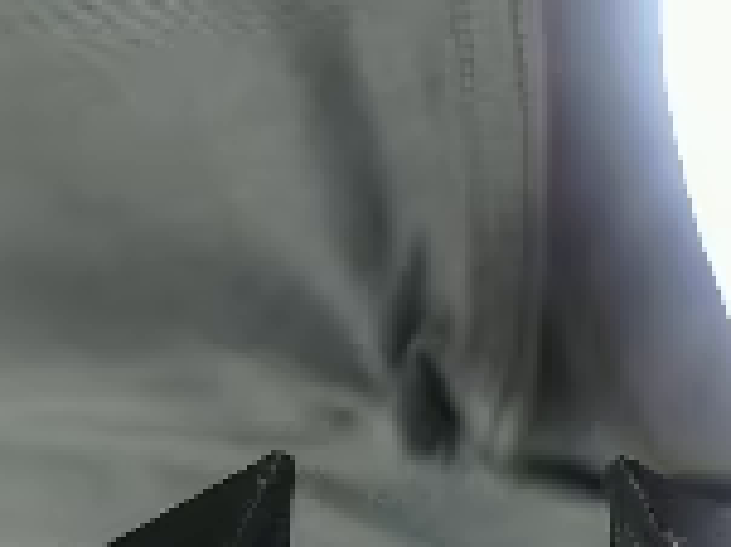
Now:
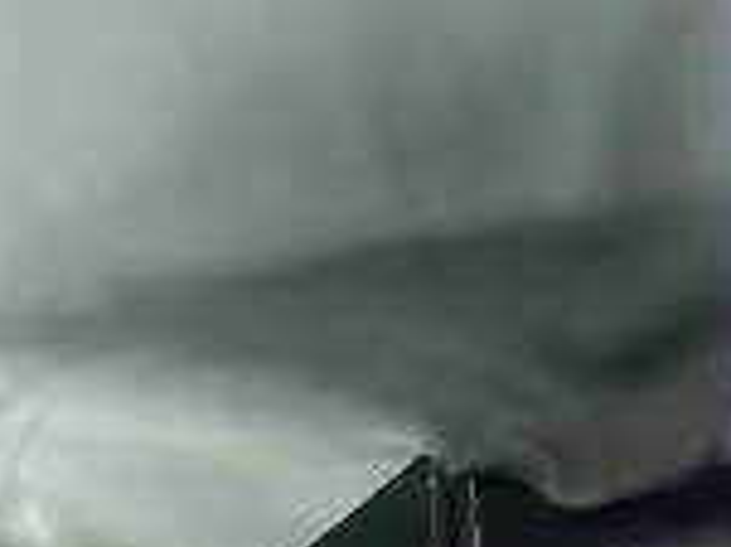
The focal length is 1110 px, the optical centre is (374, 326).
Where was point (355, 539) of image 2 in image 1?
on the gripper
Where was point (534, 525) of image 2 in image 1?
on the gripper
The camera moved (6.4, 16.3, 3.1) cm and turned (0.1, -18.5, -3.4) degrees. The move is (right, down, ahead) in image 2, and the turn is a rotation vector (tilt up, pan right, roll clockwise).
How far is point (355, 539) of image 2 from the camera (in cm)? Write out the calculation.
In image 1: it moves with the camera, so can't triangulate
Depth by eye ≈ 13.0 cm
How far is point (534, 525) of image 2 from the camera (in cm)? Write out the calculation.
In image 1: it moves with the camera, so can't triangulate
Depth by eye ≈ 13.5 cm
